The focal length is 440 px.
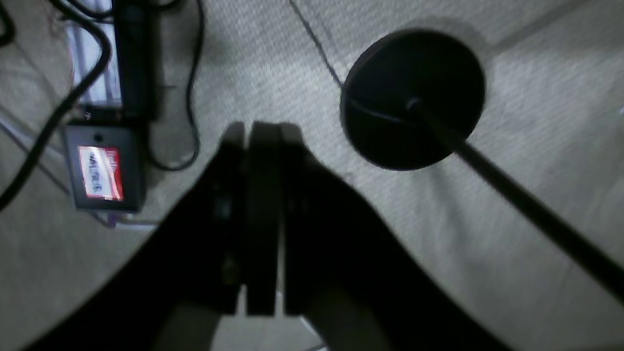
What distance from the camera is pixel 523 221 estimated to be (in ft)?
2.789

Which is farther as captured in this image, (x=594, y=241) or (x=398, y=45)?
(x=594, y=241)

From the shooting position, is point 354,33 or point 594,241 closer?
point 354,33

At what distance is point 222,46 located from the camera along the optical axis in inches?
24.32

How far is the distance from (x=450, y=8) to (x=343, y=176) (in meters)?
0.294

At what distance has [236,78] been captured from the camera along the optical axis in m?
0.641

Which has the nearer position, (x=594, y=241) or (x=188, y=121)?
(x=188, y=121)

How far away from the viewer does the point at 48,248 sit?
2.358 ft

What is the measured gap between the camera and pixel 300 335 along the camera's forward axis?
35.58 inches

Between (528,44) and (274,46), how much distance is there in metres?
0.381

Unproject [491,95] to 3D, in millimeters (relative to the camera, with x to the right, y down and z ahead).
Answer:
(279, -125, 723)

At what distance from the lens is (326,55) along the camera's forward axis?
2.130ft

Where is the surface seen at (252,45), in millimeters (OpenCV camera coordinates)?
(-87, -184, 625)

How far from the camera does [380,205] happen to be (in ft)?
2.567

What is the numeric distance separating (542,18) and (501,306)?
1.868 feet

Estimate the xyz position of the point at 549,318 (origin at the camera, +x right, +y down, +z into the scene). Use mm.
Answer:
(506, 309, 986)

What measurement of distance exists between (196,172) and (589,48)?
0.636m

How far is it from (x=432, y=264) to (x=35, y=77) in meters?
0.745

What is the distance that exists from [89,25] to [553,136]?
0.732 meters

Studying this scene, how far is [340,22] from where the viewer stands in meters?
0.632

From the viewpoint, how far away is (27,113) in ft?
1.997
